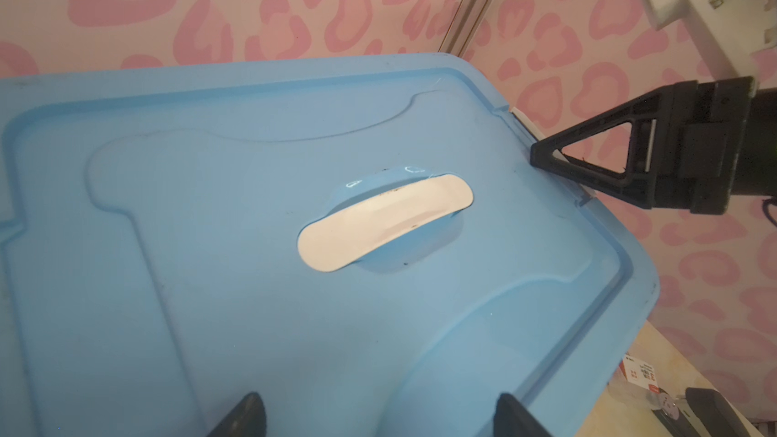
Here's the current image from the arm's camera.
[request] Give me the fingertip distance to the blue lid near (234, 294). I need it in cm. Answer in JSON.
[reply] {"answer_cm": 6.3}
